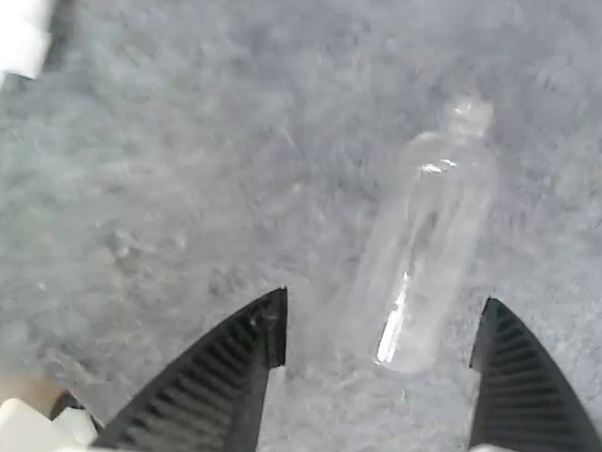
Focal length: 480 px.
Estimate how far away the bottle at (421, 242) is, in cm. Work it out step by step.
Actual size ≈ 13.3 cm
Endpoints: (380, 364), (471, 99)
Size in the image = √((471 − 380)² + (364 − 99)²) = 280 px
Distance from the camera = focal length × actual size ÷ size in the image = 480 × 13.3 ÷ 280 = 22.8 cm
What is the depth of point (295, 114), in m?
0.203
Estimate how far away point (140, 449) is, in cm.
7.9
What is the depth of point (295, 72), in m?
0.199
